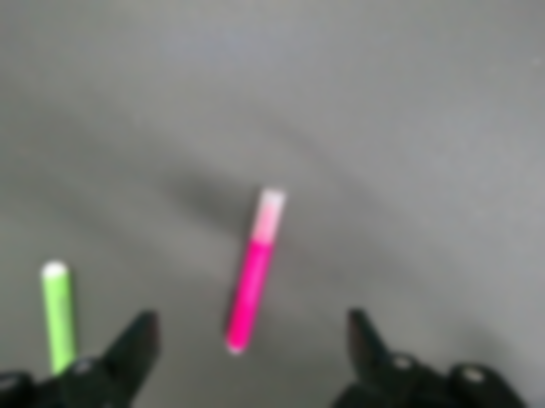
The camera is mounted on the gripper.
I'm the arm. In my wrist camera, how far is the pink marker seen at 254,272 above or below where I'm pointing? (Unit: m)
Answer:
Up by 0.013 m
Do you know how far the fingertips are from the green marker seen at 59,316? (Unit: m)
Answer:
0.166 m
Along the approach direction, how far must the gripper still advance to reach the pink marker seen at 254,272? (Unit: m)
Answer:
0.062 m
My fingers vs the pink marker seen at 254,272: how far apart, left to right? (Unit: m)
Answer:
Left by 0.004 m
